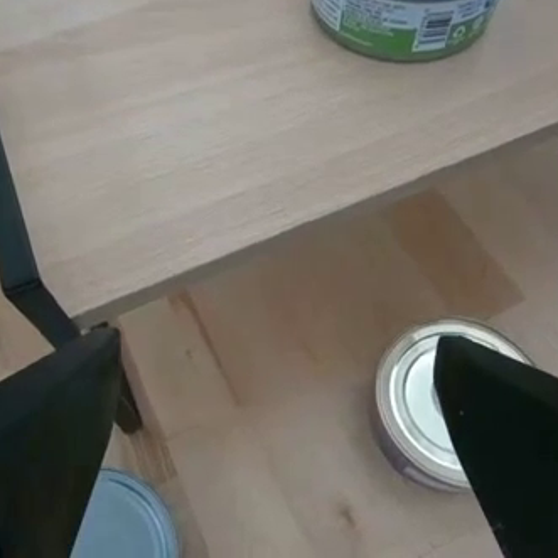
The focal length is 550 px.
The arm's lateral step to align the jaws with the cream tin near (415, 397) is 8.2 centimetres to the right.
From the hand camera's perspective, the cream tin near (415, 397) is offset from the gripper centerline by 10.6 centimetres down.
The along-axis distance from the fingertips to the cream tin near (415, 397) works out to 13.6 centimetres.
